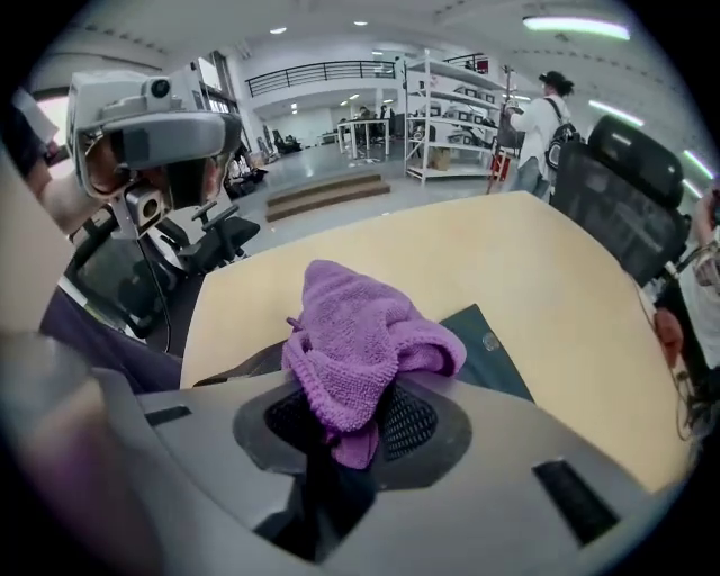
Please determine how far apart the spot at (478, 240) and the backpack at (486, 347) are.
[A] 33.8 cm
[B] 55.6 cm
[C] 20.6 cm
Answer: C
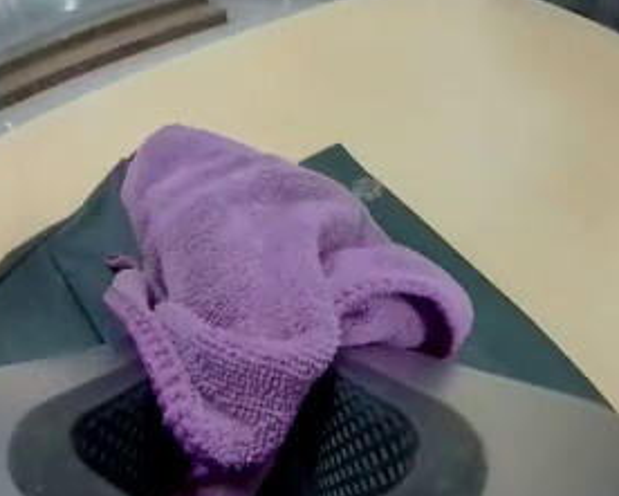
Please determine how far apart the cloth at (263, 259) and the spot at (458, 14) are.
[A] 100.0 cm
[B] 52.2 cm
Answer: B
